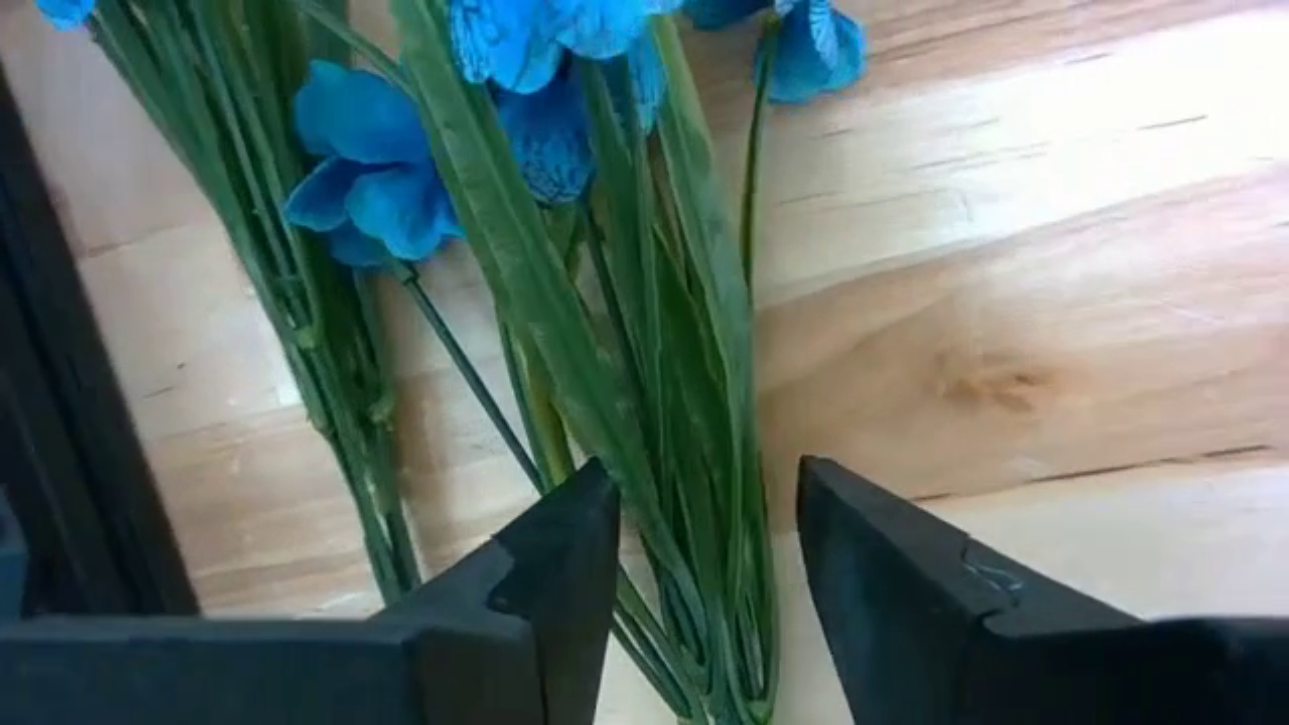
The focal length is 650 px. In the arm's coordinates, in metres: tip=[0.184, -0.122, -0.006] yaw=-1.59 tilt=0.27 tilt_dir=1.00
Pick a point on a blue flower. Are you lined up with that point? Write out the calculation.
Blue flower: pixel (369, 200)
Spot straight below the gripper: (710, 482)
Offset right in the picture ≈ -0.052 m
Offset up in the picture ≈ 0.046 m
Picture right, in the arm's axes = (cos(yaw), sin(yaw)) = (cos(-1.59), sin(-1.59)) = (-0.019, -1.000)
Picture up, in the arm's axes = (-sin(yaw), cos(yaw)) = (1.000, -0.019)
Move = offset right × picture right + offset up × picture up = -0.052 × (-0.019, -1.000) + 0.046 × (1.000, -0.019) = (0.047, 0.051) m
Target = tip + move = (0.184, -0.122) + (0.047, 0.051) = (0.231, -0.071) m
Distance to move = √(0.047² + 0.051²) = 0.069 m
Lined up (within 0.02 m)? 0.069 ≥ 0.02, so no
